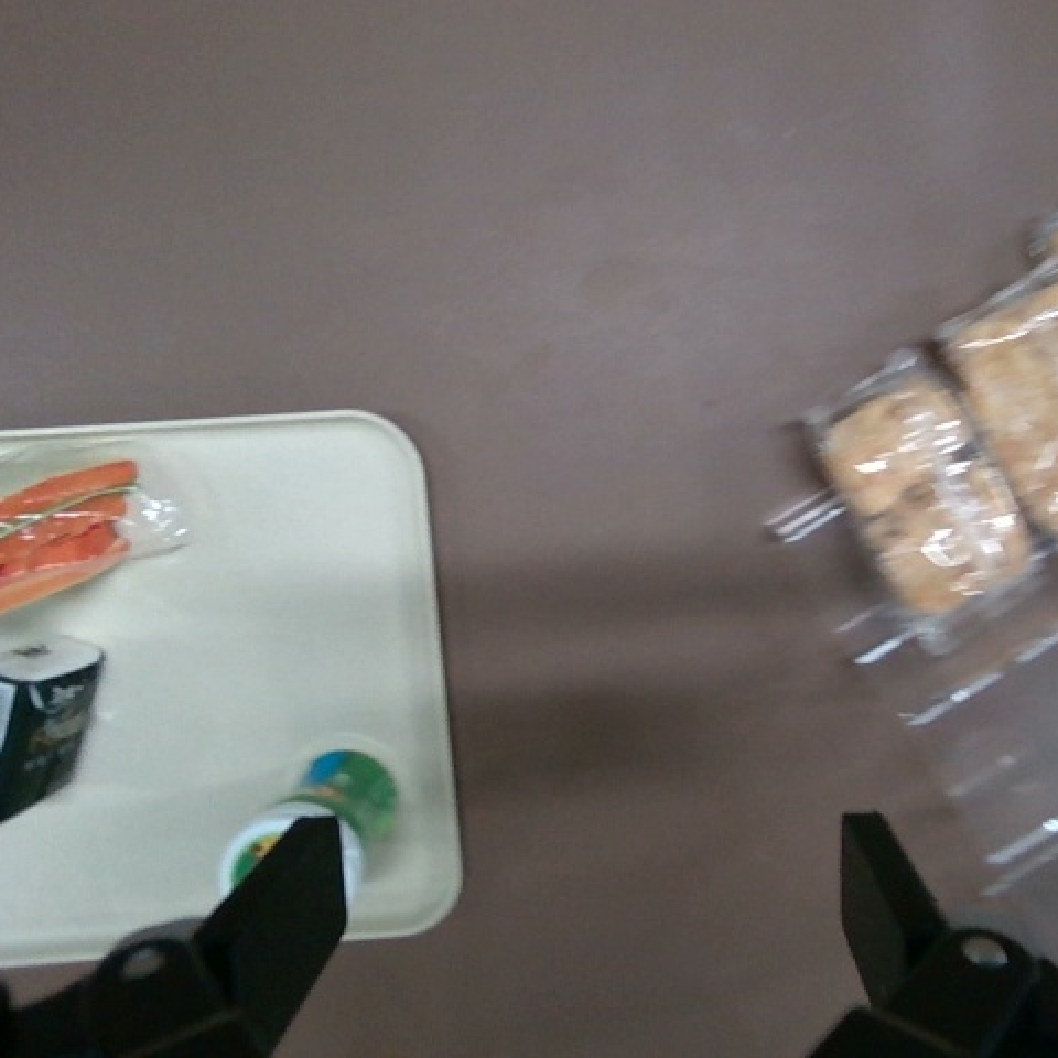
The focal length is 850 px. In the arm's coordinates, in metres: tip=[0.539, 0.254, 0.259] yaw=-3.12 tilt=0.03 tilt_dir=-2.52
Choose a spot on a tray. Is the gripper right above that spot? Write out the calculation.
Tray: at (270, 616)
Where the gripper would land: (625, 575)
Error right in the image ≈ -0.175 m
Error up in the image ≈ -0.015 m
Image right, in the arm's axes = (cos(yaw), sin(yaw)) = (cos(-3.12), sin(-3.12)) = (-1.000, -0.022)
Image up, in the arm's axes = (-sin(yaw), cos(yaw)) = (0.022, -1.000)
Move = error right × image right + error up × image up = -0.175 × (-1.000, -0.022) + (-0.015) × (0.022, -1.000) = (0.175, 0.019) m
Target = tip + move = (0.539, 0.254) + (0.175, 0.019) = (0.714, 0.273) m
Distance to move = √(0.175² + 0.019²) = 0.176 m
Lined up (within 0.02 m)? 0.176 ≥ 0.02, so no
